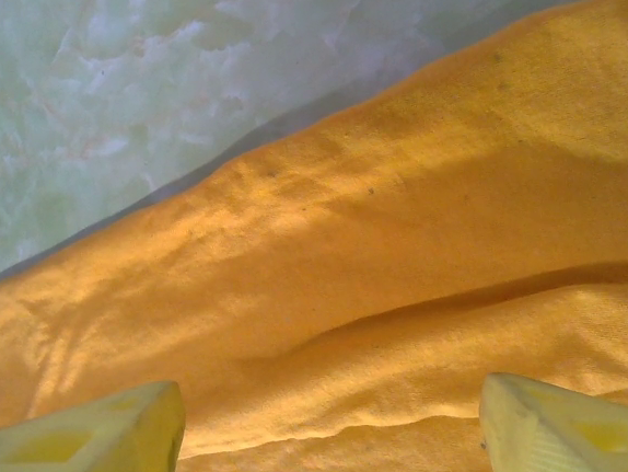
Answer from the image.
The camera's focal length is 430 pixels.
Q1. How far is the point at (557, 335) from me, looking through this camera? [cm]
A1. 12.9 cm.

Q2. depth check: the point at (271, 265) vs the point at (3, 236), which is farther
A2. The point at (3, 236).

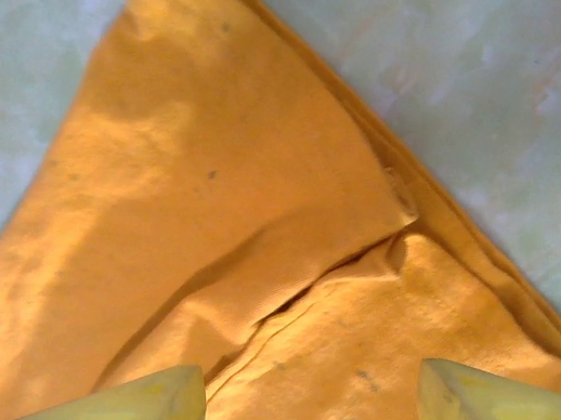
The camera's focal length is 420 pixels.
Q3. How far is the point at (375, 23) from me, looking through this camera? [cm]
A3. 11.9 cm.

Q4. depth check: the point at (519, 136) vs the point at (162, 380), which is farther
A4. The point at (519, 136).

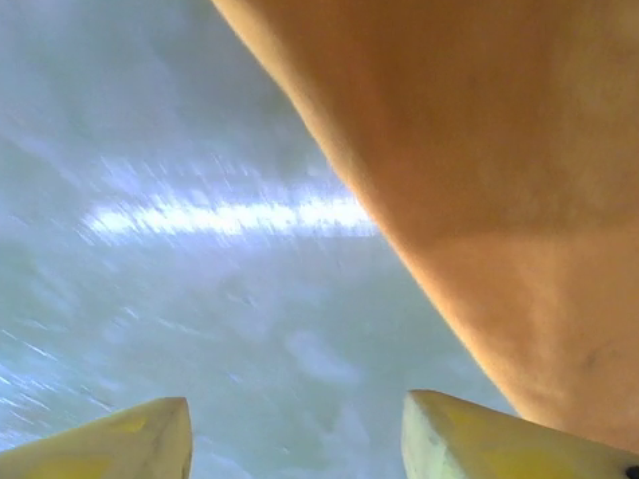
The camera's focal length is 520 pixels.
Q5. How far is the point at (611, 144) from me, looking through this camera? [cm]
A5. 11.6 cm.

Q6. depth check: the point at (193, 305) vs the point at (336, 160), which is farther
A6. The point at (193, 305).

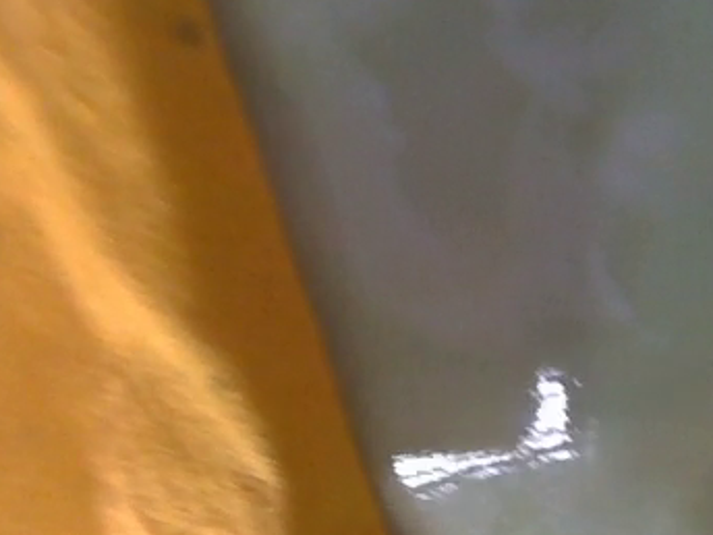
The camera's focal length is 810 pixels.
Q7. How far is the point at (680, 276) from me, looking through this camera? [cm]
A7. 8.8 cm.

